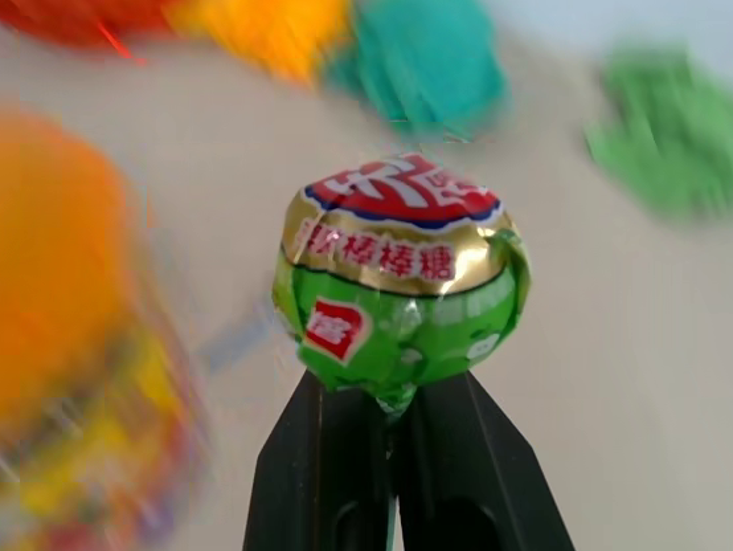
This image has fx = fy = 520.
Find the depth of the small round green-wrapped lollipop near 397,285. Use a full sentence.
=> Seen from the camera, the small round green-wrapped lollipop near 397,285 lies at a depth of 58 mm.
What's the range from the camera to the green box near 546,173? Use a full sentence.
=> I can't spot any green box.
